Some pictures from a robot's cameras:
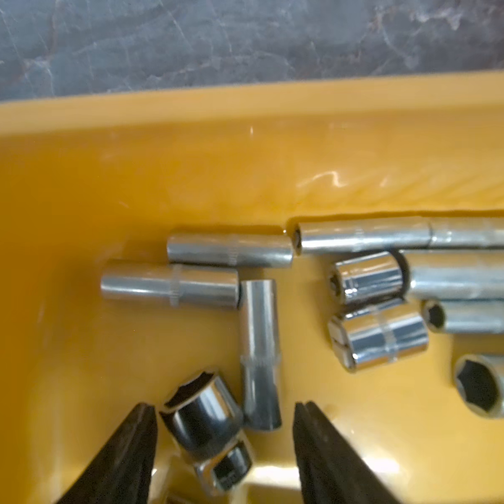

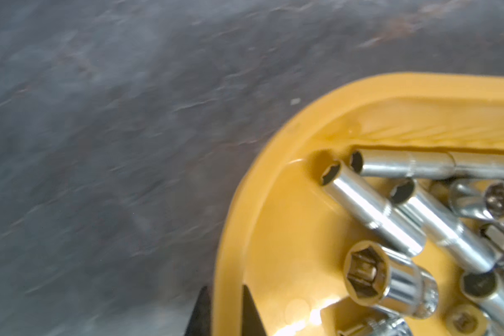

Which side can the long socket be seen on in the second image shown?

Right.

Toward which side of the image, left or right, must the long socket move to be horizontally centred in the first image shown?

Right.

